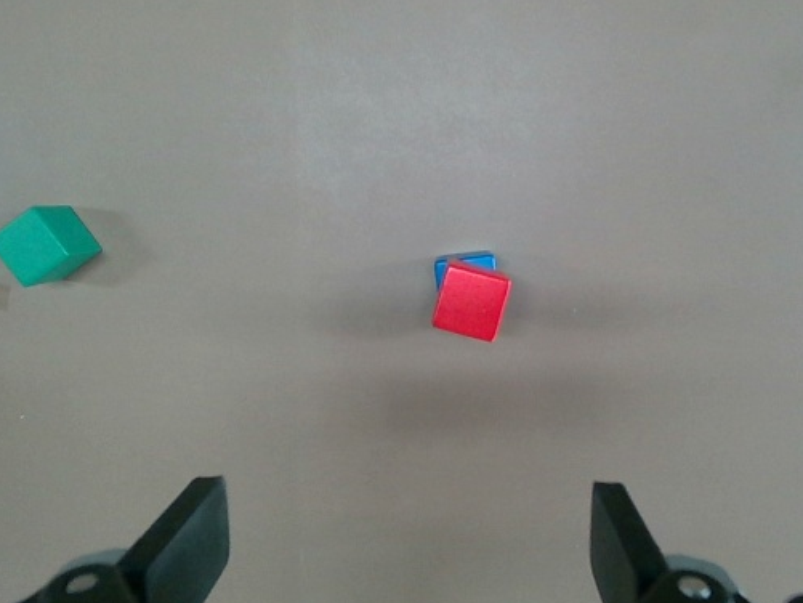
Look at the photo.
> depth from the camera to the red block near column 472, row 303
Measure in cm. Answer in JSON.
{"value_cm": 46.2}
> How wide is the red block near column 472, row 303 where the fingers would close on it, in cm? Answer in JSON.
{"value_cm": 4.9}
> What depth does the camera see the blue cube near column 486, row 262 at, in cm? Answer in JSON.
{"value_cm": 50.5}
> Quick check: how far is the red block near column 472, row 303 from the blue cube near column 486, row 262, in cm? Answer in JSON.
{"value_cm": 5.5}
